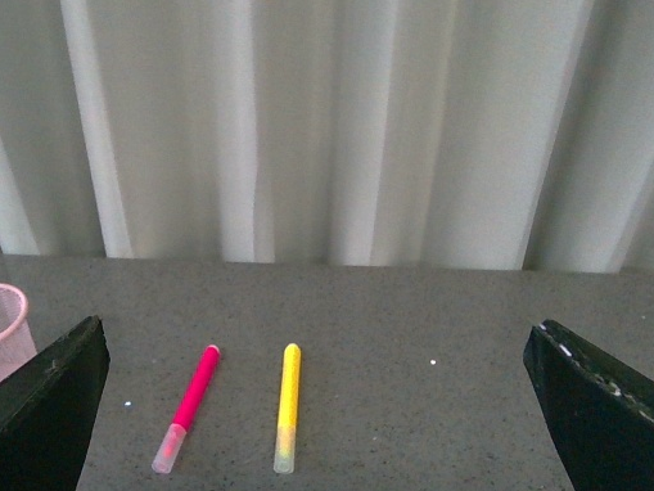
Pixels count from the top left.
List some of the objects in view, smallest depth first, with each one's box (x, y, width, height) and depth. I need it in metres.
1. pink marker: [152, 344, 68, 130]; 0.396 m
2. yellow marker: [274, 343, 27, 130]; 0.433 m

